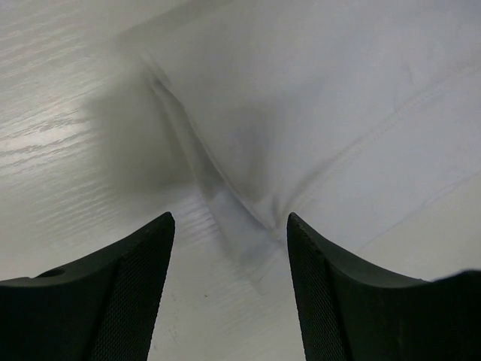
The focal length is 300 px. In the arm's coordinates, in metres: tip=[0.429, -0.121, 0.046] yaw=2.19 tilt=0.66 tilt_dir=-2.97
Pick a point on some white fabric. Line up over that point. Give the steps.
White fabric: at (333, 110)
Going straight down, the gripper lands at: (214, 195)
Error right in the image ≈ 0.076 m
Error up in the image ≈ 0.049 m
Image right, in the arm's axes = (cos(yaw), sin(yaw)) = (cos(2.19), sin(2.19)) = (-0.580, 0.814)
Image up, in the arm's axes = (-sin(yaw), cos(yaw)) = (-0.814, -0.580)
Move = error right * image right + error up * image up = 0.076 * (-0.580, 0.814) + 0.049 * (-0.814, -0.580) = (-0.084, 0.033) m
New position = tip + move = (0.429, -0.121) + (-0.084, 0.033) = (0.345, -0.088) m
Distance to move = sqrt((-0.084)^2 + 0.033^2) = 0.090 m
Lined up to begin with (within 0.02 m)? 0.090 >= 0.02, so no
